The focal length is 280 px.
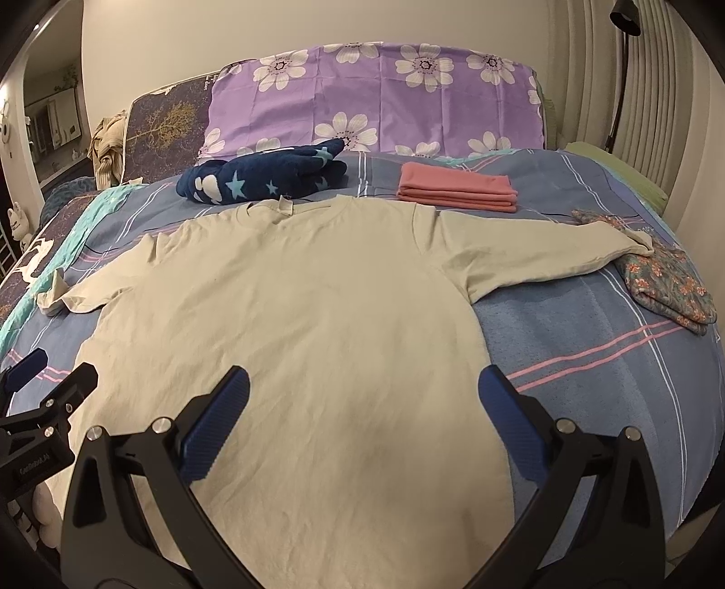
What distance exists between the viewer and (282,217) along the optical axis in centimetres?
39.6

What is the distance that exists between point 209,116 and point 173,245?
2.932ft

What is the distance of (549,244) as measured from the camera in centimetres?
30.1

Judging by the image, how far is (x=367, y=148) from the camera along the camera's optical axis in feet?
3.021

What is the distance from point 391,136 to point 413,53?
1.352 feet

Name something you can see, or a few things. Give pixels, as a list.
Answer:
- floral garment (666,281)

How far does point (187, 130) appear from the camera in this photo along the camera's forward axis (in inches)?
34.39

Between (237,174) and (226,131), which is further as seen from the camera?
(226,131)

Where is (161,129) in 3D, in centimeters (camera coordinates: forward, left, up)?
(85.1, 89.7, 70.4)

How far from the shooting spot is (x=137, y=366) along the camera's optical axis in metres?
0.201

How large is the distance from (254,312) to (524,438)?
0.815 feet

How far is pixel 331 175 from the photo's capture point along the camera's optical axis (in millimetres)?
521

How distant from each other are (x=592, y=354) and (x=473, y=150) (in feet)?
3.130

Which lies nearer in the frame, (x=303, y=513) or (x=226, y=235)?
(x=303, y=513)

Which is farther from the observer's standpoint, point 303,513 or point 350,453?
point 350,453

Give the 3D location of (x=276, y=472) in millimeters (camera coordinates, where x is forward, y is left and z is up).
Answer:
(150, 58, -124)

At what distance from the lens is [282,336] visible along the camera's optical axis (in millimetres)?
237

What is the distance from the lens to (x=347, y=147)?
0.919 m
